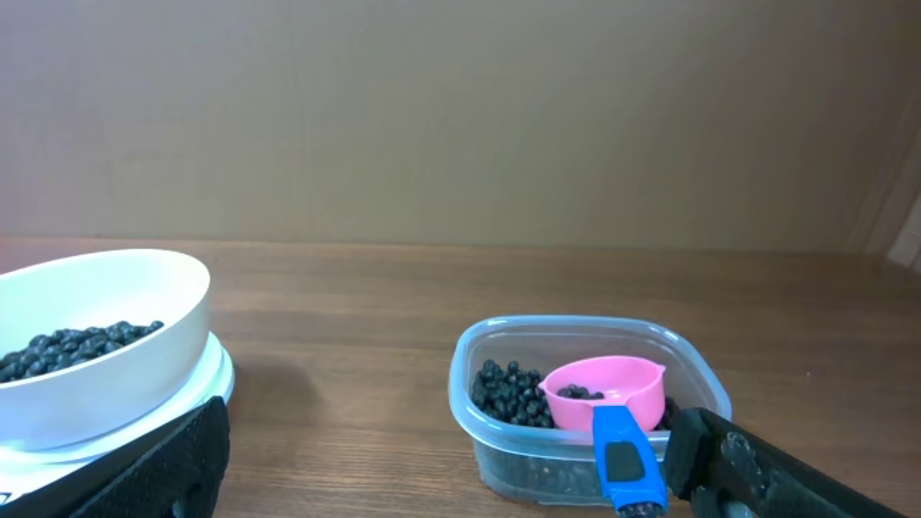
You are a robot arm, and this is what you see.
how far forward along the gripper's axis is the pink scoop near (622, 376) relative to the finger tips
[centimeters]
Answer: Approx. 18.8cm.
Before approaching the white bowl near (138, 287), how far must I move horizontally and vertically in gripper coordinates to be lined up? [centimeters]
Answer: Left: 25.8cm and down: 10.5cm.
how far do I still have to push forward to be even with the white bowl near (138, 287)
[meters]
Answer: Approx. 0.256m.
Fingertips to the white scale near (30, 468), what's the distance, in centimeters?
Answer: Approx. 31.5cm.
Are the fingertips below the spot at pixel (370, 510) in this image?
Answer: No.
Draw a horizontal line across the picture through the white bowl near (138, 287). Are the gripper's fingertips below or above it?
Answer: Below.
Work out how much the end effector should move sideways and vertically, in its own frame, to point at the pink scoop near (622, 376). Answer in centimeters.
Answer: Right: 11.4cm and down: 13.7cm.
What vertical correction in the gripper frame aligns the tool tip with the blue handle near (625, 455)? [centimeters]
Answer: Down: 9.3cm.
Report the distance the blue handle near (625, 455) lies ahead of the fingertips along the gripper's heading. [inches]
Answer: Approx. 3.1in.
